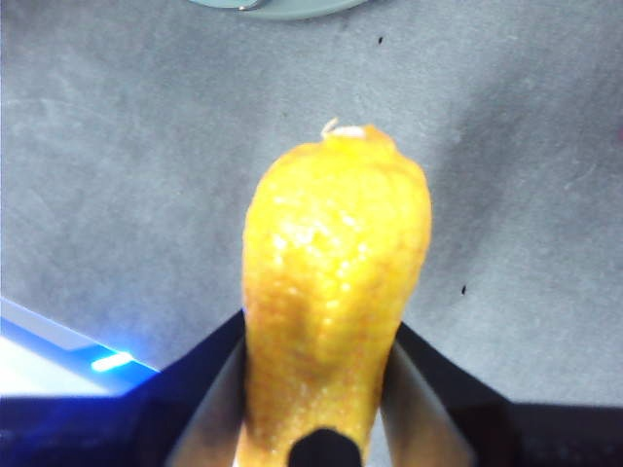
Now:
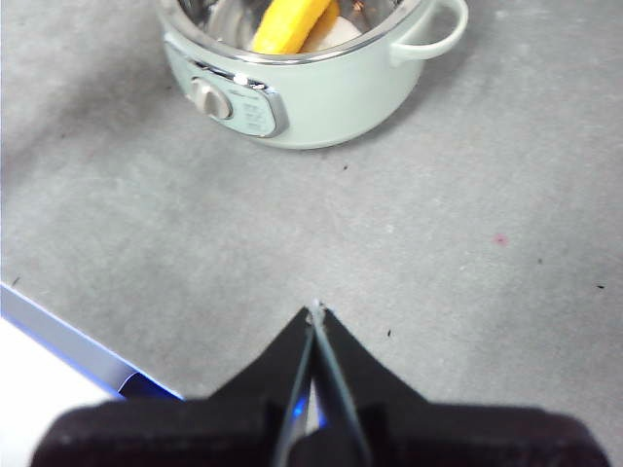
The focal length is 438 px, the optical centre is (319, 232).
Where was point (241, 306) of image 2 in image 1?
hidden
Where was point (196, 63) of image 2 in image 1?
out of view
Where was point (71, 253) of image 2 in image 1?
[12, 218]
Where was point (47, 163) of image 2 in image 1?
out of view
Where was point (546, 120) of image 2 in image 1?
out of view
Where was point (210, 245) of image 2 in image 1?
[198, 188]
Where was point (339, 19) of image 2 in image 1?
out of view
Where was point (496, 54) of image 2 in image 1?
out of view
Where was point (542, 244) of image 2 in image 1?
out of view
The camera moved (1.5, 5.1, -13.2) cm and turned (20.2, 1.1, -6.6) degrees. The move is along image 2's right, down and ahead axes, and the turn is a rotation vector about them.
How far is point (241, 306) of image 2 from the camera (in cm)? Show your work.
Match in image 1: hidden, so can't triangulate
Estimated depth ≈ 39.3 cm
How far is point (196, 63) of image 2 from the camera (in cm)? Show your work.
Match in image 1: out of view, so can't triangulate
Estimated depth ≈ 34.4 cm
